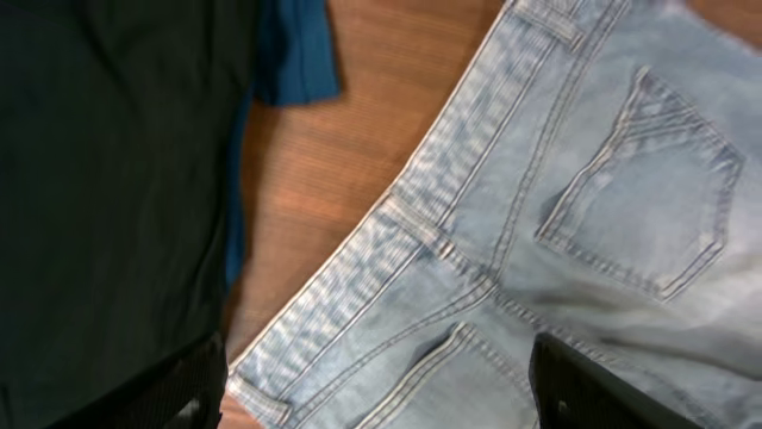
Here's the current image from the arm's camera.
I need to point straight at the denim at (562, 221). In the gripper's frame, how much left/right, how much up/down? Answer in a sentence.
Move 0.126 m right and 0.049 m down.
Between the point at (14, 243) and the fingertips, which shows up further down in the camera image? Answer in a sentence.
In the camera image, the fingertips appear further down.
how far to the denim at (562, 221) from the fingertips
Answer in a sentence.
The denim at (562, 221) is 0.215 m away.
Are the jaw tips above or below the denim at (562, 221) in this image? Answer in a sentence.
In the image, the jaw tips are below the denim at (562, 221).
